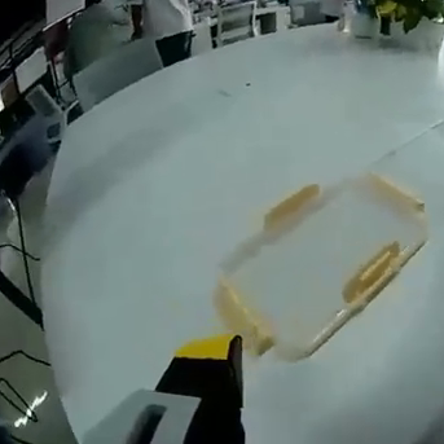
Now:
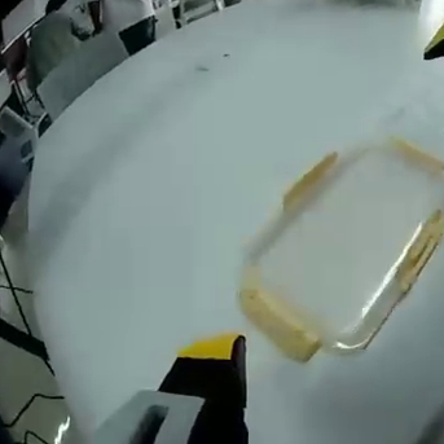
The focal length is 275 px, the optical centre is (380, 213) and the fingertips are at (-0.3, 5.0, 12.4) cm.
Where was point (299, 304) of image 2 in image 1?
[262, 307]
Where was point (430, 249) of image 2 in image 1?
[388, 275]
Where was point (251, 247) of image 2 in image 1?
[232, 258]
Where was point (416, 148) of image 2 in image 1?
[394, 187]
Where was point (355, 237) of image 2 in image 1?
[322, 259]
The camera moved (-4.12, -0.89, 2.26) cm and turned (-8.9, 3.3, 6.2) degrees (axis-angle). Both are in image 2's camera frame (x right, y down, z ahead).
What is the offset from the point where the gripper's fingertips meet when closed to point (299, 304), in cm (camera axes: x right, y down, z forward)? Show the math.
Same point in image 1: (262, 307)
Lens distortion: too large to triangulate
Depth ~ 17.5 cm
Right of the camera ~ -5.5 cm
Down from the camera ~ 6.2 cm
Offset = (right, down, depth) - fingertips = (-5.5, 6.2, 17.5) - (-0.3, 5.0, 12.4) = (-5.2, 1.2, 5.1) cm
Is that point where the fingertips would close? no
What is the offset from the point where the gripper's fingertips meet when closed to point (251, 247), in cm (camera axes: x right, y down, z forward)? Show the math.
Same point in image 1: (232, 258)
Lens distortion: too large to triangulate
Depth ~ 19.5 cm
Right of the camera ~ -9.9 cm
Down from the camera ~ 2.7 cm
Offset = (right, down, depth) - fingertips = (-9.9, 2.7, 19.5) - (-0.3, 5.0, 12.4) = (-9.6, -2.3, 7.1) cm
Is that point where the fingertips would close? no
